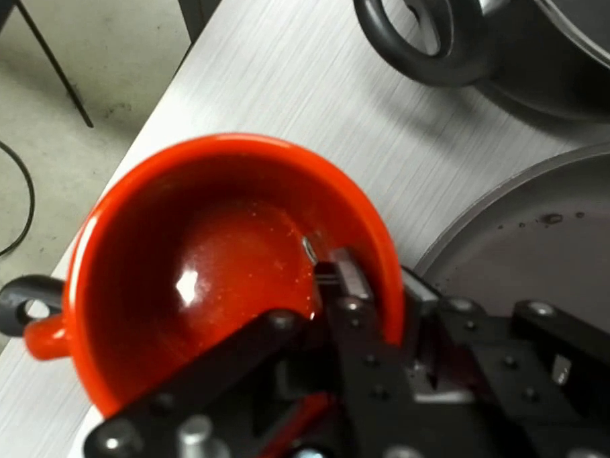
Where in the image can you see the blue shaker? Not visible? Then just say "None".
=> None
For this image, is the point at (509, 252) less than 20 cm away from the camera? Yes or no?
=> no
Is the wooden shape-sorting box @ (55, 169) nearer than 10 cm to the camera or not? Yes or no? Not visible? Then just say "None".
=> None
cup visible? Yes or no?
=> yes
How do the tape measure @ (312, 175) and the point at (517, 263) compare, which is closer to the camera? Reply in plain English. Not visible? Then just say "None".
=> None
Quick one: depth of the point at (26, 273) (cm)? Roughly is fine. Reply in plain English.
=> Somewhere near 124 cm.
